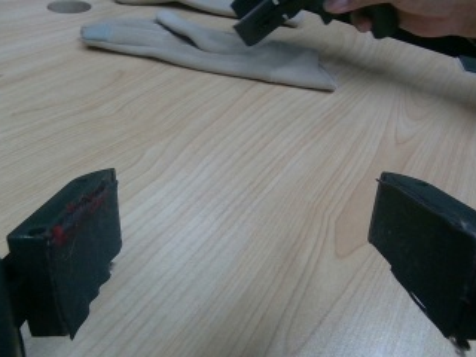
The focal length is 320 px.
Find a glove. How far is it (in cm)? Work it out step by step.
Pixel: (165, 39)
Opposite edges: (99, 22), (326, 71)
Apparent size = sqrt((326 - 99)^2 + (71 - 22)^2) = 232 px
Physical size ≈ 22.4 cm
Distance = focal length * physical size / apparent size = 320 * 22.4 / 232 = 30.9 cm
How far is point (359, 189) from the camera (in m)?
0.203
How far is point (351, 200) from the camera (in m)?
0.196
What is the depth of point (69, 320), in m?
0.070
